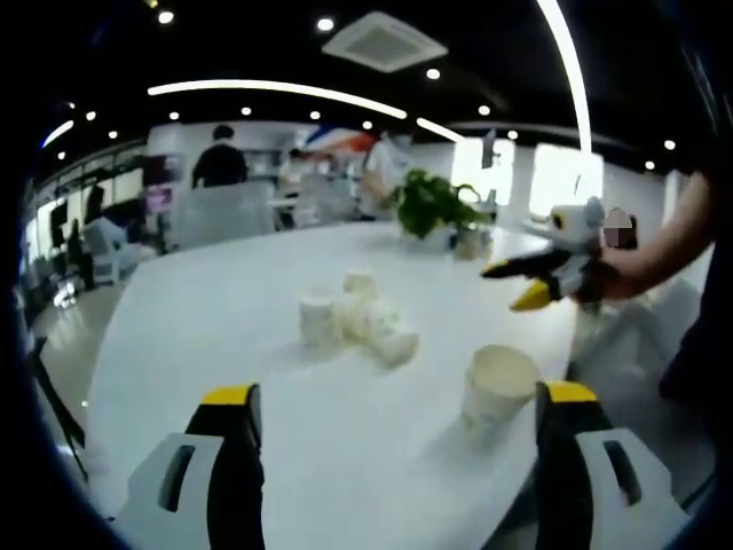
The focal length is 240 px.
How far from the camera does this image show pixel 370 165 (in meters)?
1.49

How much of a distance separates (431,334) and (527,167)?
5.61m

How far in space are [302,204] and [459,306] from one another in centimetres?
254.0

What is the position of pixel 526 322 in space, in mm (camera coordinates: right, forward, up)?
(281, 454, -85)

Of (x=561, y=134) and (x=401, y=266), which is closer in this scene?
(x=401, y=266)

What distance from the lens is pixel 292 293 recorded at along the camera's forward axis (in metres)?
0.50

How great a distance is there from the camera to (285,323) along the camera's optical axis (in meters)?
0.39

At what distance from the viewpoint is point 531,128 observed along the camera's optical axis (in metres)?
3.50

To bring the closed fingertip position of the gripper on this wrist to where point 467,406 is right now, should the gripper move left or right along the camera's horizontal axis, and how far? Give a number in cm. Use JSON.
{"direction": "right", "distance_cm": 7.5}

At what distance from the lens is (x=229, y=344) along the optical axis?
1.036 ft

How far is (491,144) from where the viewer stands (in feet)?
5.97

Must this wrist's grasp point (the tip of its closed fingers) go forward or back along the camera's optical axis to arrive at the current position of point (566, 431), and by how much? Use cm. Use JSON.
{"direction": "back", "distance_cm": 7.0}

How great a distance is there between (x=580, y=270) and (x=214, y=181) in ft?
8.21

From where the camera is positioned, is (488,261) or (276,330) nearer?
(276,330)

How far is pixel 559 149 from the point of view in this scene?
147.48 inches

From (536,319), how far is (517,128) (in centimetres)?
508.1

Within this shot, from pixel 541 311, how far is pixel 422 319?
30.7 centimetres

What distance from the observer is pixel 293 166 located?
14.119 ft

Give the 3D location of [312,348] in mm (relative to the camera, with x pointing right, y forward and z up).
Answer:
(-112, 319, -93)

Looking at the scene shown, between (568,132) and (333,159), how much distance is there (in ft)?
16.73

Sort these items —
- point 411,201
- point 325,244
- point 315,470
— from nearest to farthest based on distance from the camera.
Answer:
point 315,470, point 411,201, point 325,244

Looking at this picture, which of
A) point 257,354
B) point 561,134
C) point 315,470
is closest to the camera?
point 315,470

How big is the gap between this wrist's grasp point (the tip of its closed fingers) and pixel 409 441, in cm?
14.5

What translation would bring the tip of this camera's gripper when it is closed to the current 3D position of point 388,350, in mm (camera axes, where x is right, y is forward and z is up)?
(-2, 185, -38)

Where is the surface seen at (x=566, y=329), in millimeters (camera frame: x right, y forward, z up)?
(381, 430, -104)

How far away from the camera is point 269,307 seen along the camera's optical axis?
0.44 meters

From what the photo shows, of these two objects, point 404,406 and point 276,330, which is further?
point 276,330
